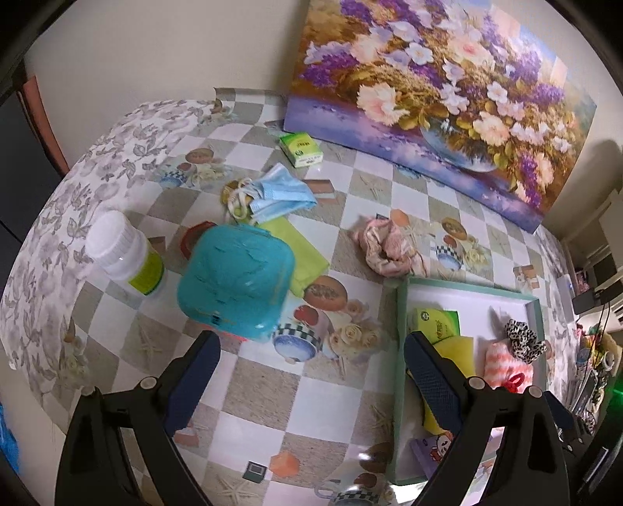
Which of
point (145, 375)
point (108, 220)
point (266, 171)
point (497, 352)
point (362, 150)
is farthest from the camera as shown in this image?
point (362, 150)

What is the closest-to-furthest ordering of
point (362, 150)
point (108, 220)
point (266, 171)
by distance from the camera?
point (108, 220) → point (266, 171) → point (362, 150)

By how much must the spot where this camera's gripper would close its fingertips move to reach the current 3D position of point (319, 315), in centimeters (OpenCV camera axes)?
(0.9, 1.6, 11.9)

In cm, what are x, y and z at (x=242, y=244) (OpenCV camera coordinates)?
(-5.1, -1.7, 17.5)

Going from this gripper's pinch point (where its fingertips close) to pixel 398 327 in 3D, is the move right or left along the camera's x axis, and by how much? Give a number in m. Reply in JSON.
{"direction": "right", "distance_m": 0.095}

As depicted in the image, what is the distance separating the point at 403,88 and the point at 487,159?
0.642ft

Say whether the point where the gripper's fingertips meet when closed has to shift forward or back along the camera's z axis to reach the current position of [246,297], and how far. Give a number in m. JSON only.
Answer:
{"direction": "forward", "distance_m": 0.029}

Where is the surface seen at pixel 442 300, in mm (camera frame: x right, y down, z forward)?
(167, 42, 268)

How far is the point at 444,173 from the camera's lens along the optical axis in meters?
0.360

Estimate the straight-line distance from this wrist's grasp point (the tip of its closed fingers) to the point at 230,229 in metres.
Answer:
0.105

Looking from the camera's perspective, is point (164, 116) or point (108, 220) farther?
point (164, 116)

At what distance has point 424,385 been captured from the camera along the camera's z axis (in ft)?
0.277

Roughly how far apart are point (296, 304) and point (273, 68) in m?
0.462

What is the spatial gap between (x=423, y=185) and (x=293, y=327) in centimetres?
31.8

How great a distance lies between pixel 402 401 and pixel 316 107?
1.402 feet

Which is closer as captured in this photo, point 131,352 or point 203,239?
point 203,239

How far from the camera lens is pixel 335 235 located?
0.294m

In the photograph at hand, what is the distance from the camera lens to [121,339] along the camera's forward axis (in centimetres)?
20.2

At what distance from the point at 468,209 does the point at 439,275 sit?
0.572ft

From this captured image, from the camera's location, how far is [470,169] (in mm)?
336

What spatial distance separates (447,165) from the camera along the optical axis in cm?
34.7

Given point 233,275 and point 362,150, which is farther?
point 362,150

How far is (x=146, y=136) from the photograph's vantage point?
35.3 cm

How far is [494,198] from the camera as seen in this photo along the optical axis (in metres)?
0.355

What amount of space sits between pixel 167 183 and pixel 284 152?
191mm

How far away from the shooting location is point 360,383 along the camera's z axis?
0.728 feet

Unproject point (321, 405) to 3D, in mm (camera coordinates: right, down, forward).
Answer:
(11, 136, 208)
